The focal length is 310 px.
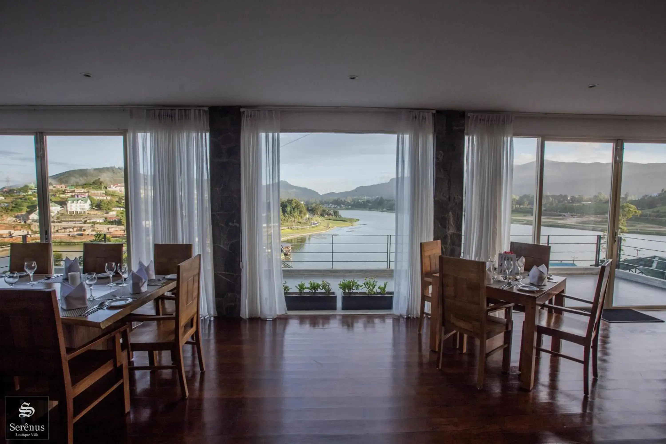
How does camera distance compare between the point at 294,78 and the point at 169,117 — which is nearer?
the point at 294,78

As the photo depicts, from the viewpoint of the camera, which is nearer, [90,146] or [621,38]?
[621,38]

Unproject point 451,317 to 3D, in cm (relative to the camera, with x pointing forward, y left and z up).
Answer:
(261, -99, -80)

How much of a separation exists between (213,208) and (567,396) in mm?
3804

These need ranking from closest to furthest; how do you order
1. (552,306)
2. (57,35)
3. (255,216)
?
(57,35) → (552,306) → (255,216)

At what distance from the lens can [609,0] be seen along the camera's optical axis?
1665mm

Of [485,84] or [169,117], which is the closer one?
[485,84]

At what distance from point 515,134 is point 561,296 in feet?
6.96

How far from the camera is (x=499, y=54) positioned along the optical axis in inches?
90.7

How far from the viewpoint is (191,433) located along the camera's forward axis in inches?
76.0

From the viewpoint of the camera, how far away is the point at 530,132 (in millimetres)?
3982

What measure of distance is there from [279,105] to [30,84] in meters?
2.33

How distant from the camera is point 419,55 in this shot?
2.34 metres

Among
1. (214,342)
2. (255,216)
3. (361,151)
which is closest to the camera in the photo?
(214,342)

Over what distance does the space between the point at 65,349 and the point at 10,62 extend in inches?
91.6

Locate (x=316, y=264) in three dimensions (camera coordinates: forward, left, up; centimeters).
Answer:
(579, 30, -78)

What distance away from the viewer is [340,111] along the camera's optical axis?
3.83 metres

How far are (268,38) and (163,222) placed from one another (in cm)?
260

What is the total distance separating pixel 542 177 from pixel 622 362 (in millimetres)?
2225

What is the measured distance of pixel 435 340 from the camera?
9.95 feet

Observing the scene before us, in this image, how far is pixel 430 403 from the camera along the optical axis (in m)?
2.23

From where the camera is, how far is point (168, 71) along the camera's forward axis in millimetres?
2648

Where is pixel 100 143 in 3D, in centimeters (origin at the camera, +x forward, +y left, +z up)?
(389, 289, 98)
